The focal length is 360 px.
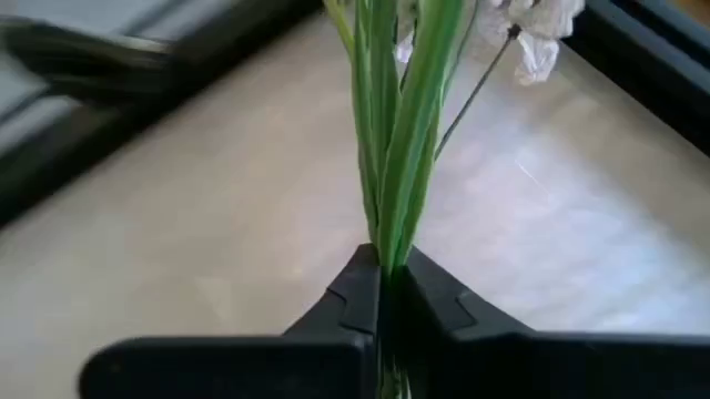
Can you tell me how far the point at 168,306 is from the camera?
149mm

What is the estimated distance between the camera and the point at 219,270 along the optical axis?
0.149 metres

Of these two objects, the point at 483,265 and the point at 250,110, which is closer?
the point at 483,265

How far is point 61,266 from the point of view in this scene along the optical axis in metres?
0.166

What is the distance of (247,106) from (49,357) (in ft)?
0.455

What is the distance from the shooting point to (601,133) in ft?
0.440

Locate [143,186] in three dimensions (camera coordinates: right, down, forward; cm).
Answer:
(-10.0, -0.5, 17.1)

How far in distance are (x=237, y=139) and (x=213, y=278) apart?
6.4cm

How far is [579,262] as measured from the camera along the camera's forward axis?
122 millimetres

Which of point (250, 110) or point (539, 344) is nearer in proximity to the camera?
point (539, 344)

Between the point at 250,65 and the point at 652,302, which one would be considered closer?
the point at 652,302

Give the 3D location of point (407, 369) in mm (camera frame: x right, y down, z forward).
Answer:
(13, 41, 86)

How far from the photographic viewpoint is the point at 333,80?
0.167 m

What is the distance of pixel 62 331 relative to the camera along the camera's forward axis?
0.511ft

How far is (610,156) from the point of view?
13.1 centimetres

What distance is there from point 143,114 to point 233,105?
1.67 inches
